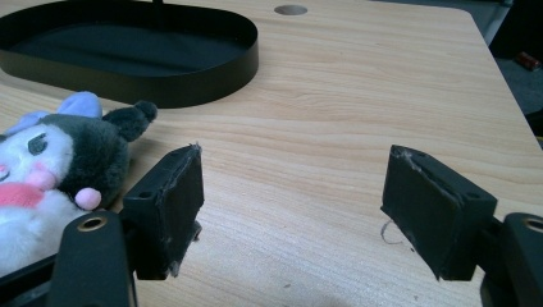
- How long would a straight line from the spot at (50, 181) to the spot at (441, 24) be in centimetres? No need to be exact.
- 44 centimetres
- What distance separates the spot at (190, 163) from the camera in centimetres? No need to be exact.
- 9 centimetres
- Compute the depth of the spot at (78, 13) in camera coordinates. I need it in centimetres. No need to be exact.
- 36 centimetres
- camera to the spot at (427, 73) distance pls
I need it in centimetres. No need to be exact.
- 27 centimetres
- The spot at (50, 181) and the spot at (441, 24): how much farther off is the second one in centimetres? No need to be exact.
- 25 centimetres
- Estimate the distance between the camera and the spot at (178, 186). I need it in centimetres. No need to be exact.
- 8 centimetres
